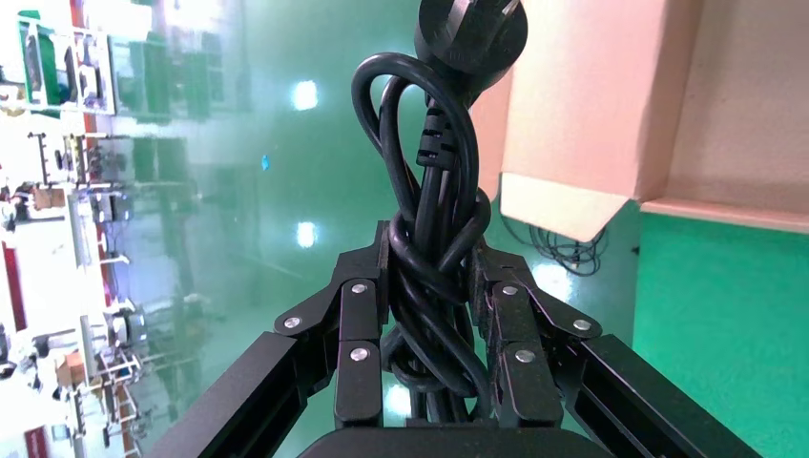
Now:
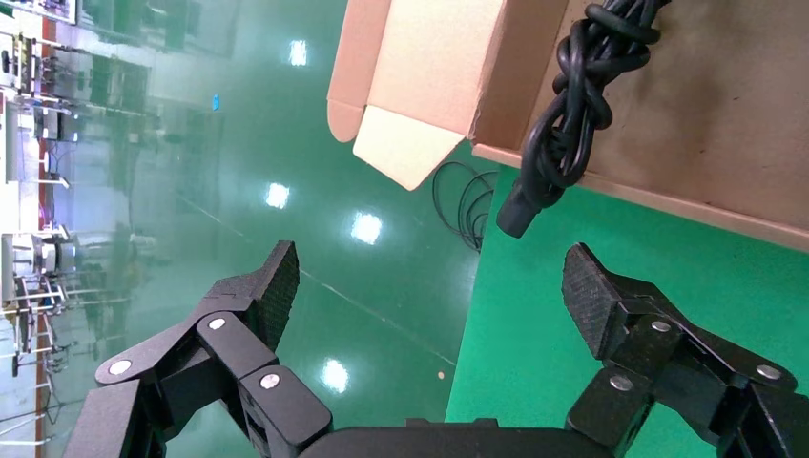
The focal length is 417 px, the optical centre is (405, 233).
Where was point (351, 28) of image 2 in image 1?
[478, 113]
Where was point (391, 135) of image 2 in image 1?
[544, 197]
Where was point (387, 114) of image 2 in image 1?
[531, 181]
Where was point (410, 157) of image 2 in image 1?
[575, 216]
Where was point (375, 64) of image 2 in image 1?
[504, 139]
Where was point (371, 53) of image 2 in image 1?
[500, 131]
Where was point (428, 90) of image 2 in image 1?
[577, 162]
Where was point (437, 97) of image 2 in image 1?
[589, 168]
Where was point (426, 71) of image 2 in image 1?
[571, 147]
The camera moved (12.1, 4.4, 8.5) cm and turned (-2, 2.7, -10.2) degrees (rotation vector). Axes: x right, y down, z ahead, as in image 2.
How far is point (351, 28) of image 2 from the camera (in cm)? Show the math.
Match in image 1: (478, 113)
Lens distortion: small
Corrected for the turn = (478, 113) rotated by (2, -2.7, 10.2) degrees = (480, 111)
Parallax in x = 480 − 351 = 129 px
Pixels from centre = 480 − 405 = 75 px
Depth = (focal length × move right − pixels from centre × move ahead) ÷ parallax = (417 × 12.1 − 75 × 8.5) ÷ 129 = (5045.7 − 637.5) ÷ 129 = 4408.2 ÷ 129 = 34.2 cm
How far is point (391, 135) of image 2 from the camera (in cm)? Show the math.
Match in image 1: (544, 197)
Lens distortion: small
Corrected for the turn = (544, 197) rotated by (2, -2.7, 10.2) degrees = (528, 206)
Parallax in x = 528 − 391 = 137 px
Pixels from centre = 528 − 405 = 123 px
Depth = (focal length × move right − pixels from centre × move ahead) ÷ parallax = (417 × 12.1 − 123 × 8.5) ÷ 137 = (5045.7 − 1045.5) ÷ 137 = 4000.2 ÷ 137 = 29.2 cm
